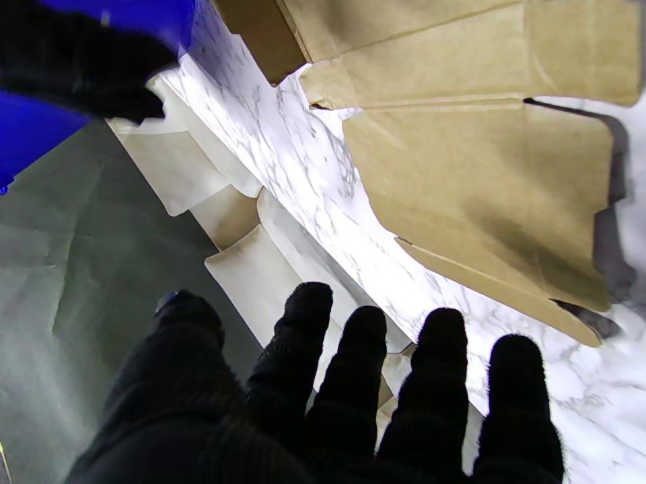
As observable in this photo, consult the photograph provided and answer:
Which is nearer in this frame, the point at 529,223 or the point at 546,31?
the point at 546,31

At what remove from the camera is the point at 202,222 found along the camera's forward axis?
78.5 centimetres

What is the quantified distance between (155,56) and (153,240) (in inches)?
25.52

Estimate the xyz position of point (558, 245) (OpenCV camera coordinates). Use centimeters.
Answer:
(10.0, 0.1, 15.7)

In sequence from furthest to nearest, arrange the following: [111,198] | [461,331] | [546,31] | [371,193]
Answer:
1. [111,198]
2. [371,193]
3. [461,331]
4. [546,31]

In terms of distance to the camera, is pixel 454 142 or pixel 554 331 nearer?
pixel 454 142

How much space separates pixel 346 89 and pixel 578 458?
1.044 feet

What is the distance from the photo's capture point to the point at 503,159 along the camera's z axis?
154mm

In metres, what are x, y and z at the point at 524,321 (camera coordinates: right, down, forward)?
(0.122, 0.049, 0.222)

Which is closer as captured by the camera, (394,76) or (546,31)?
(546,31)

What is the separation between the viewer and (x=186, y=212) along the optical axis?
2.579 ft

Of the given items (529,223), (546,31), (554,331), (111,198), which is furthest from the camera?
(111,198)

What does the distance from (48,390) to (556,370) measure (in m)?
0.751

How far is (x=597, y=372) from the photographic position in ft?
0.642

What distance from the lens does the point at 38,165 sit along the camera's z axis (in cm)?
79.6

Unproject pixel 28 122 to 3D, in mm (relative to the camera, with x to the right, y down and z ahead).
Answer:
(-233, -95, 289)

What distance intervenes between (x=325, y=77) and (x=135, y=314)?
61.9 centimetres

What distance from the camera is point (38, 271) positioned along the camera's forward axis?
698 mm

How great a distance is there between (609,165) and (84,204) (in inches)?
34.49

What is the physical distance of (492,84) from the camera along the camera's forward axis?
13.8 cm

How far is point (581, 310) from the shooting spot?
6.80 inches

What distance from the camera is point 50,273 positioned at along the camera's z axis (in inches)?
27.39

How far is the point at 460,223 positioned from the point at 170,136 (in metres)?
0.818
